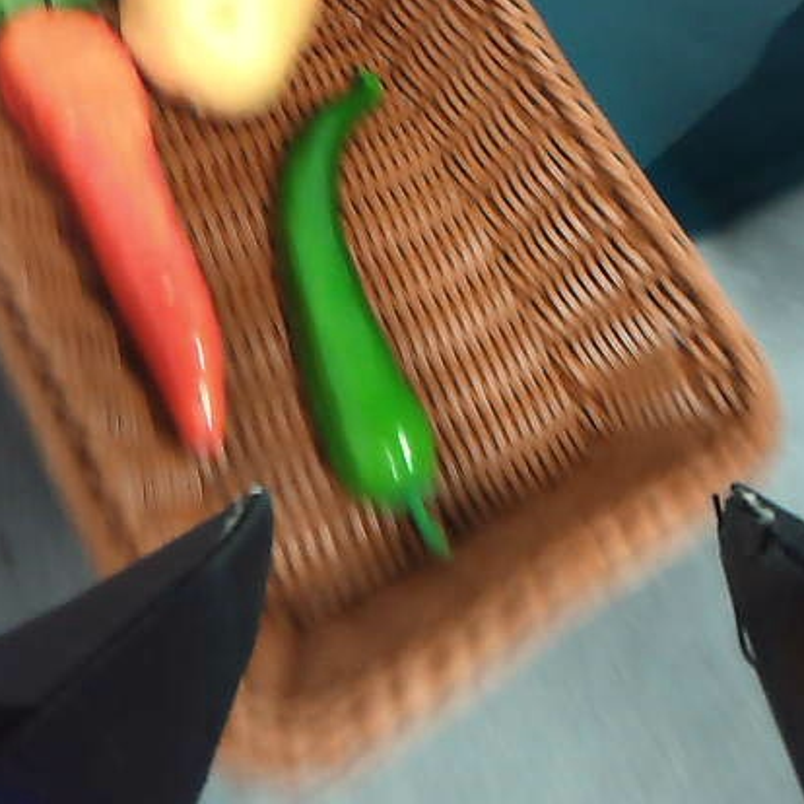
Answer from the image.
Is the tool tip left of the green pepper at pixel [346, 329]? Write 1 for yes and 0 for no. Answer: 0
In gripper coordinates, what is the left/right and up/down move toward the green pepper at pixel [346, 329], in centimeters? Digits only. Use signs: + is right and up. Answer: (-4.7, -2.0)
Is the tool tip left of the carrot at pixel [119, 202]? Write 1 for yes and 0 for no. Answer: 0
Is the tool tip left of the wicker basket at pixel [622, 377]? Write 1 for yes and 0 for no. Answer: 1
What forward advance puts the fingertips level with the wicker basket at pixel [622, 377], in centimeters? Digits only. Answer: 16.6
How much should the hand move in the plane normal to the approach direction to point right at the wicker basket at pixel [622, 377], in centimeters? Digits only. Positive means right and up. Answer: (4.2, -4.8)
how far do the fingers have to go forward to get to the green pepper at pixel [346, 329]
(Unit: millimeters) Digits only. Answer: 140
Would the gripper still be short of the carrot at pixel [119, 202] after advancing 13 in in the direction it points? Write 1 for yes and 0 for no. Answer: 0
